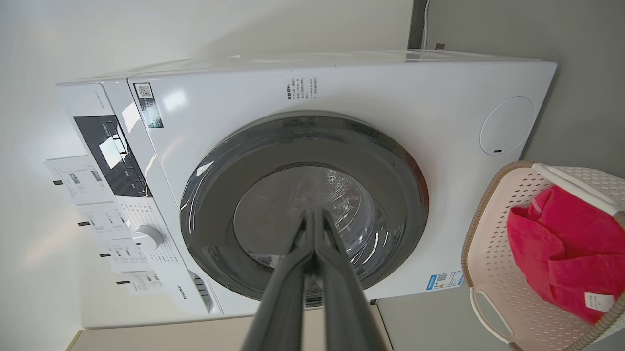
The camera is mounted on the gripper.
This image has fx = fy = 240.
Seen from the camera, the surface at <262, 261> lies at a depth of 52 cm.
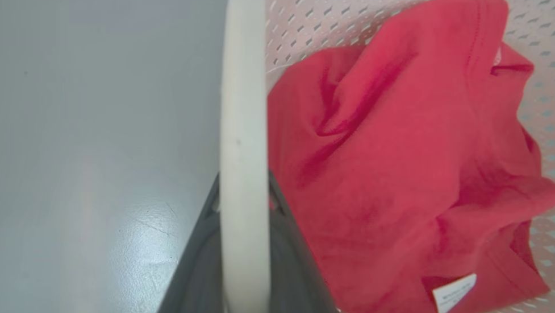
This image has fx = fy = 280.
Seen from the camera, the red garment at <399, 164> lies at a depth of 14 cm.
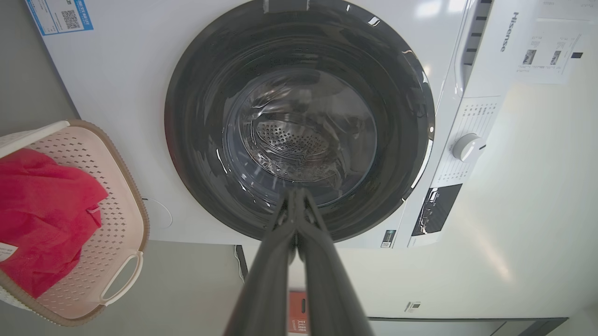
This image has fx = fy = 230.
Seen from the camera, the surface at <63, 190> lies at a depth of 37 cm.
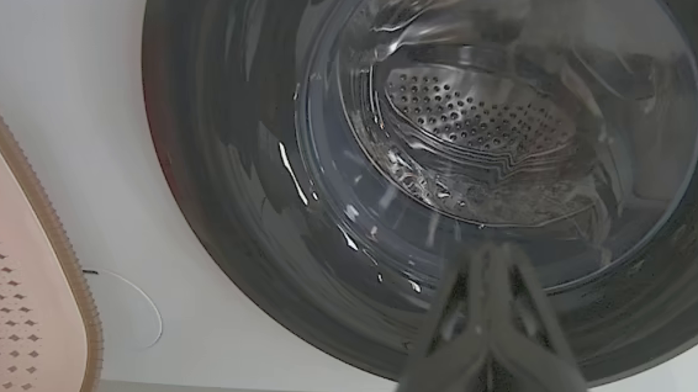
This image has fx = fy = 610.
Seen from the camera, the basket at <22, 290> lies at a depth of 55 cm.
